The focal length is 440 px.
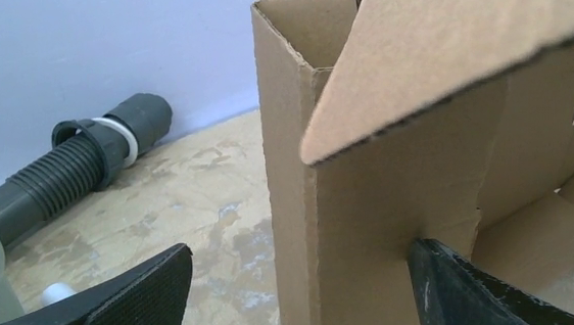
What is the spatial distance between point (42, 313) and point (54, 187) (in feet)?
1.104

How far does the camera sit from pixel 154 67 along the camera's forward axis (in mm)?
491

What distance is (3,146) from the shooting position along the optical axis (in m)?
0.453

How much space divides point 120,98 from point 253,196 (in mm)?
196

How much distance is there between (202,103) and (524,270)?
38.8 cm

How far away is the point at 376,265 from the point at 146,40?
0.409 meters

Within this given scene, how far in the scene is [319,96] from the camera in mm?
108

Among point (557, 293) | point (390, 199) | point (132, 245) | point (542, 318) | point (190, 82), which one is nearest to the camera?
point (542, 318)

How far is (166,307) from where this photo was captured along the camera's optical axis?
123mm

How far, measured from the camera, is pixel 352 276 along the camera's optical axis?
5.49 inches

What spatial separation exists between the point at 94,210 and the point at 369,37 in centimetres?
38.3

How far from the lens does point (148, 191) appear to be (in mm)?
427

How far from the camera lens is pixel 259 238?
35.7 cm

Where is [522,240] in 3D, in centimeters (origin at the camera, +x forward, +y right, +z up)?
(30.0, 16.9, -5.6)

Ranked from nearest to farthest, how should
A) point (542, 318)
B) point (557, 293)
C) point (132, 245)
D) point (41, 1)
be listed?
point (542, 318) < point (557, 293) < point (132, 245) < point (41, 1)

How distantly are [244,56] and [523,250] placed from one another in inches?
14.74

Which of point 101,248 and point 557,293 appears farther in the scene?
point 101,248

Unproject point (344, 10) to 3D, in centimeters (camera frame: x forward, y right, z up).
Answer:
(16.0, 2.1, 5.5)

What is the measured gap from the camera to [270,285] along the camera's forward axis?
31.9cm

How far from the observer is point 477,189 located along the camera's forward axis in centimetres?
14.1

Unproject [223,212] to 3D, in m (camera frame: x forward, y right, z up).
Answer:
(0.390, -0.054, -0.043)

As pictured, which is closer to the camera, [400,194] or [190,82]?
[400,194]

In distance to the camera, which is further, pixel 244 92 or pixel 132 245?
pixel 244 92
